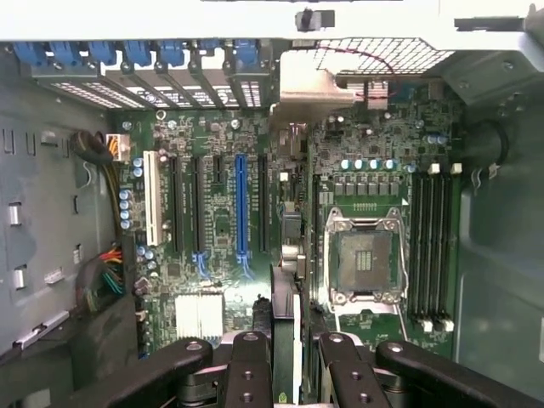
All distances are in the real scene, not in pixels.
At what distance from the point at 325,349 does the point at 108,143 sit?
0.261m

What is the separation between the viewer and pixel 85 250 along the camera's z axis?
0.890ft

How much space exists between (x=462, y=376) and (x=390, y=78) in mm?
248

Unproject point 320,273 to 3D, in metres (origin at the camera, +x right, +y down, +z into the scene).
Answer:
(0.048, 0.063, 0.322)

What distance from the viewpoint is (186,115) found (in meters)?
0.311

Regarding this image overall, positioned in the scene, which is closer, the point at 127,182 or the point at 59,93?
the point at 59,93

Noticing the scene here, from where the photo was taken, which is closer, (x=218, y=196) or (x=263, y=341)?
(x=263, y=341)

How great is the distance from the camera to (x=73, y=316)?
0.797 ft

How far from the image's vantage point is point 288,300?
13.6 cm

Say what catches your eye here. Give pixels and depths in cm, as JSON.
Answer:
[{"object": "green motherboard", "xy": [219, 224], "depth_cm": 31.8}]

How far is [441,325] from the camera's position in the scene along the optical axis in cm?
31.0

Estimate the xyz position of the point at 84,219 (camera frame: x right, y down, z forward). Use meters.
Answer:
(-0.153, 0.010, 0.272)

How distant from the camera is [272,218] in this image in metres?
0.317

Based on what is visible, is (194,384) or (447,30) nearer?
(194,384)

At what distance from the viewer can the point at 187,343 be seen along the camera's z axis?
0.100 metres

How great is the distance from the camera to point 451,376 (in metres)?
0.085

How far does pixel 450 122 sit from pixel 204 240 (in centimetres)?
25.6
